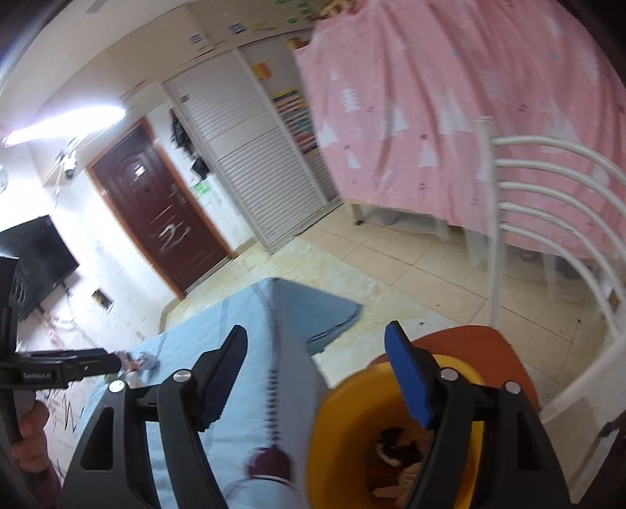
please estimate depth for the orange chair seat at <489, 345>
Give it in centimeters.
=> 40.9 cm from the camera.
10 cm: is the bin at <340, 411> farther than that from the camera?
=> yes
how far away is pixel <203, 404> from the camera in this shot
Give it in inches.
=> 2.5 in, roughly.
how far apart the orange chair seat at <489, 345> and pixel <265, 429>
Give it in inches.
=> I get 19.5 in.
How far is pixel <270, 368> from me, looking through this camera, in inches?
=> That's 8.9 in.
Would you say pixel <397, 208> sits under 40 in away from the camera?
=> no
